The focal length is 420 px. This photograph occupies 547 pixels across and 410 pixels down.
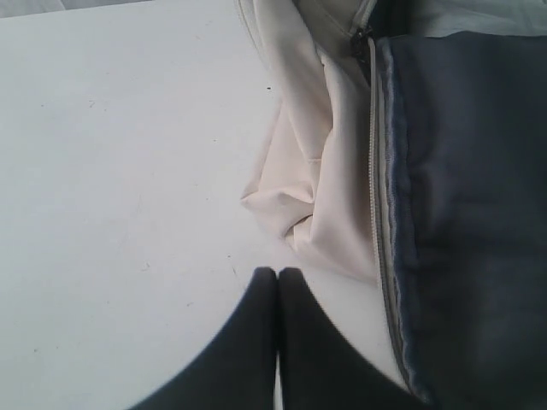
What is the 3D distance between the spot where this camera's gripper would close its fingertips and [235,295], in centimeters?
15.3

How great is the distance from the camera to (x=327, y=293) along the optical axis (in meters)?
0.259

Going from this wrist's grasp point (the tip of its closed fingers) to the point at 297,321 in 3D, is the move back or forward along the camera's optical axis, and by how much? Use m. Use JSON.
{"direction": "back", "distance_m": 0.033}

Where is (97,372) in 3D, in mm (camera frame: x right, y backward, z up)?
(-100, -243, -107)

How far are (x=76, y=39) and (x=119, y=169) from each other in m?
0.312

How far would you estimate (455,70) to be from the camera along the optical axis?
0.697ft

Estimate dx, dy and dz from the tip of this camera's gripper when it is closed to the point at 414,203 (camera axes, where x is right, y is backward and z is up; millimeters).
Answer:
(62, -68, 24)

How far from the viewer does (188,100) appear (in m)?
0.436

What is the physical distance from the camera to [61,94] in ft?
1.563

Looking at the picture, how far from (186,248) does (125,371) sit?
0.085 m

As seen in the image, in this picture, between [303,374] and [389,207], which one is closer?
[303,374]

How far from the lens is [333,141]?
209 millimetres

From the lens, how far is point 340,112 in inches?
8.23

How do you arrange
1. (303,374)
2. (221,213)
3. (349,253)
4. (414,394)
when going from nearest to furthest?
(303,374)
(414,394)
(349,253)
(221,213)

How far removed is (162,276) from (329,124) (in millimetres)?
154

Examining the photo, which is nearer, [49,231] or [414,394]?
[414,394]

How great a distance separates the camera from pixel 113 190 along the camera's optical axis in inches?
13.75

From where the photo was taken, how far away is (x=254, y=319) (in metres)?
0.087

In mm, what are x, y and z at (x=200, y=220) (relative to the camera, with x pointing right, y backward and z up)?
(-54, -313, -26)

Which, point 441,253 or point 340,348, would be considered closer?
point 340,348

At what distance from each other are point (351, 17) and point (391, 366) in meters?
0.189

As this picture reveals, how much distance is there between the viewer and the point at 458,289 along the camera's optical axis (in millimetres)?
186

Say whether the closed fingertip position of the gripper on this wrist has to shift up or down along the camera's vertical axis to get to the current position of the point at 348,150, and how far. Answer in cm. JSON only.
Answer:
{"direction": "up", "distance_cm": 4.9}

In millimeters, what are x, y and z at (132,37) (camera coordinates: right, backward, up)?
(-188, -565, 198)

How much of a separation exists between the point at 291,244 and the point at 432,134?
11.2cm

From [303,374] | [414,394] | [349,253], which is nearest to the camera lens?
[303,374]

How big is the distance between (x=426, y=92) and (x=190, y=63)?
34.4 centimetres
